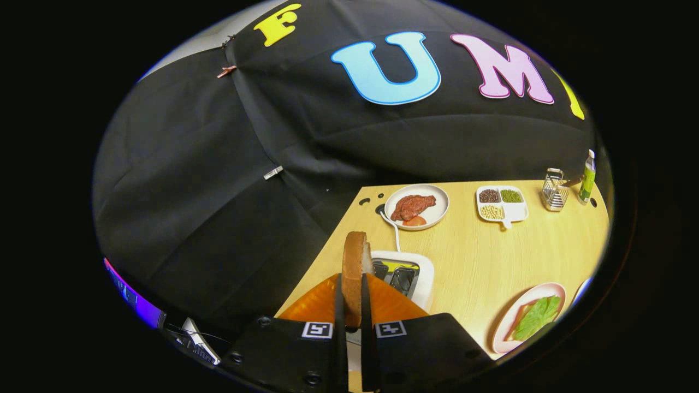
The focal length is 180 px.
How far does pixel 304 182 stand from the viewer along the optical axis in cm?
90.4

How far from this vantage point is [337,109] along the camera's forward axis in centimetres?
59.2

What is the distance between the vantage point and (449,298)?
29.2 centimetres

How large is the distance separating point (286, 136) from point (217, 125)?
1.170ft

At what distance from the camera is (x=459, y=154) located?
535 mm

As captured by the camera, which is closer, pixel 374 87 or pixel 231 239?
pixel 374 87

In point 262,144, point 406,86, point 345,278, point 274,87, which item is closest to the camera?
point 345,278

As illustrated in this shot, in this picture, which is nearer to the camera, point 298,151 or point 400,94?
point 400,94

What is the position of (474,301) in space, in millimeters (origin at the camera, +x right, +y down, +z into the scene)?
(250, 235, 255)

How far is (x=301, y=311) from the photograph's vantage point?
81 mm

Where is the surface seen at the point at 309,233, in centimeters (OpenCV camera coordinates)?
(-25.5, 19.5, 98.8)

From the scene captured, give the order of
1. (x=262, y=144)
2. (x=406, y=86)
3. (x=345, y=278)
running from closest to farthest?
1. (x=345, y=278)
2. (x=406, y=86)
3. (x=262, y=144)

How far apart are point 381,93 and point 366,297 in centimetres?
62.7

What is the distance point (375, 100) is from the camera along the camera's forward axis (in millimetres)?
513

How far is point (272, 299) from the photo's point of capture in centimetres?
75.8

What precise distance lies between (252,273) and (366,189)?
2.335ft

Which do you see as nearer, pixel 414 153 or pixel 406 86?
pixel 406 86

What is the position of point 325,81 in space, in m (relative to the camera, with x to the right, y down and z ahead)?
(-0.107, -0.517, 0.508)

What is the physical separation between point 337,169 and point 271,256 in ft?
1.936

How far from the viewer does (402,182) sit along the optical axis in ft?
2.413

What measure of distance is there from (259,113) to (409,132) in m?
0.686

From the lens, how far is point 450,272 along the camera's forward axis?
342mm

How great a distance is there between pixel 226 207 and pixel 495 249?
946mm
